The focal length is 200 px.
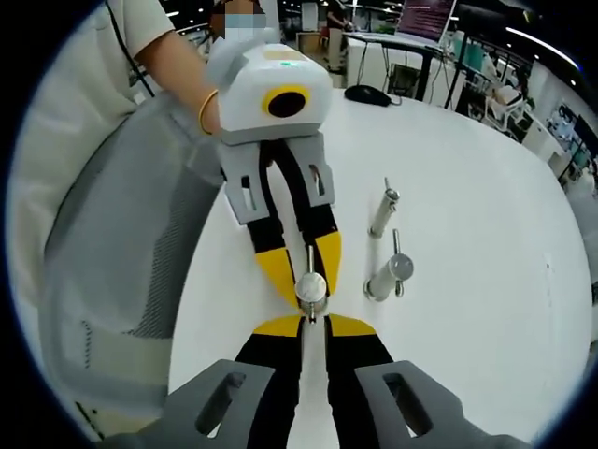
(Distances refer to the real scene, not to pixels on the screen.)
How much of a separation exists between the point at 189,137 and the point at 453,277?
0.40 m

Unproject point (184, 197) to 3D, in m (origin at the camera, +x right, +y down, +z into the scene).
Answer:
(-0.182, -0.045, 0.248)

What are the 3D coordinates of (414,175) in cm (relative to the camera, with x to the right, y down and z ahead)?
(15.3, -7.6, 25.0)

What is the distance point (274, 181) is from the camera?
25.1cm

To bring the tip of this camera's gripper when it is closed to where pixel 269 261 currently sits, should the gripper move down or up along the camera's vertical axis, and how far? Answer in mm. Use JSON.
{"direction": "up", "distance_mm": 40}

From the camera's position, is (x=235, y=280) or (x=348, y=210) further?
(x=348, y=210)

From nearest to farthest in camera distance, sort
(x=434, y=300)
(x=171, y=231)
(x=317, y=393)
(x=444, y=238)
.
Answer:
(x=317, y=393), (x=434, y=300), (x=444, y=238), (x=171, y=231)

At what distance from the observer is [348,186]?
0.792 feet

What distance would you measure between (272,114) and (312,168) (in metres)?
0.06

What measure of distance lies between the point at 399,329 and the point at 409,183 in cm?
18.7

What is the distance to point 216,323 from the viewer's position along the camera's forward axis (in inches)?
6.42

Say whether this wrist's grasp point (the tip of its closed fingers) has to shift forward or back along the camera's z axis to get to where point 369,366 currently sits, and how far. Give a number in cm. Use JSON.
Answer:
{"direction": "back", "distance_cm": 6.4}

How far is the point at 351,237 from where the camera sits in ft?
0.67

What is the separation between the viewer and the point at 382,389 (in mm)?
46

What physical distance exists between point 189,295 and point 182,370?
0.09 meters

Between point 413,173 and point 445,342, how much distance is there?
0.741 feet

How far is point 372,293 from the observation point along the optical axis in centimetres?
16.4

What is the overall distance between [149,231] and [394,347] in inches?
12.37

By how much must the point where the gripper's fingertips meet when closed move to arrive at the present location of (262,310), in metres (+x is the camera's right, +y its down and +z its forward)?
(-0.047, 0.014, 0.045)

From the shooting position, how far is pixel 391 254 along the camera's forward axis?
192 mm

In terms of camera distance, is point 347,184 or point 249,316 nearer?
point 249,316

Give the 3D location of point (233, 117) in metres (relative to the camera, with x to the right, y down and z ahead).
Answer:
(-0.045, -0.066, 0.098)

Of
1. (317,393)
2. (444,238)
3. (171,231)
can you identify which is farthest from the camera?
(171,231)

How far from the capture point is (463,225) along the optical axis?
0.669 feet

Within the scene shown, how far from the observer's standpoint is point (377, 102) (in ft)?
1.20

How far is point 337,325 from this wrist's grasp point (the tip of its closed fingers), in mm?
33

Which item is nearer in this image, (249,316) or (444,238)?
(249,316)
